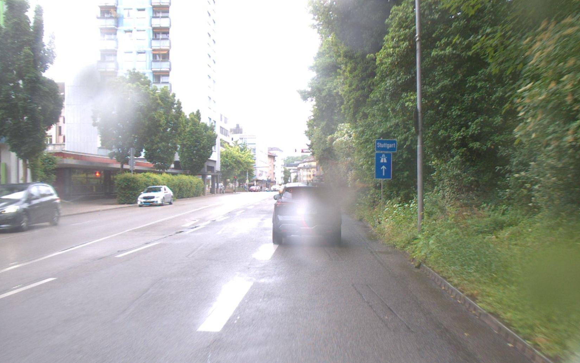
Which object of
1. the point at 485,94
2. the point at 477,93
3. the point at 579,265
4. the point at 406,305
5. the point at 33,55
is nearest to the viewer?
the point at 406,305

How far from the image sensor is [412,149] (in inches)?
855

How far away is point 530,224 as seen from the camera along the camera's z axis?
1053 cm

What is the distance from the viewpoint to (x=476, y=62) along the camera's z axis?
1306 centimetres

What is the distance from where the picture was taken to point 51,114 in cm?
2833

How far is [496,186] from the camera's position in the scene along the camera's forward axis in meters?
13.4

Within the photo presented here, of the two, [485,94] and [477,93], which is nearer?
[477,93]

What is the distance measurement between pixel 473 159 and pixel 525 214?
115 inches

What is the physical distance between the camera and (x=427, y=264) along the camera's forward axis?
10.7 m

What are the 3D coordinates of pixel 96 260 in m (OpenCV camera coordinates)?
(-3.89, 1.52, 11.52)

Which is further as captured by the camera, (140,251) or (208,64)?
(208,64)

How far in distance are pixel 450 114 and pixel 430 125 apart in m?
0.56

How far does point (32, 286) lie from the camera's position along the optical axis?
8450 mm

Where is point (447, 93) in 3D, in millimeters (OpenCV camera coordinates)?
(3608, -1914, 13028)

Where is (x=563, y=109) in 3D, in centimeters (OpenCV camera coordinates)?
(381, -96, 791)

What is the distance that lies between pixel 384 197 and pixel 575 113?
47.0 ft

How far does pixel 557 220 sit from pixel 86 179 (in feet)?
170

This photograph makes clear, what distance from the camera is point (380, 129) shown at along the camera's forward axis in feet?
66.9

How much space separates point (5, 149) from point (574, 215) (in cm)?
2830

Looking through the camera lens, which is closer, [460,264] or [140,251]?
[460,264]

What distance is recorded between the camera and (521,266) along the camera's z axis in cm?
722

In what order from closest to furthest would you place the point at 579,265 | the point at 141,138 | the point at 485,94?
the point at 579,265
the point at 485,94
the point at 141,138

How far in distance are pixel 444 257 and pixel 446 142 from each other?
4806 mm
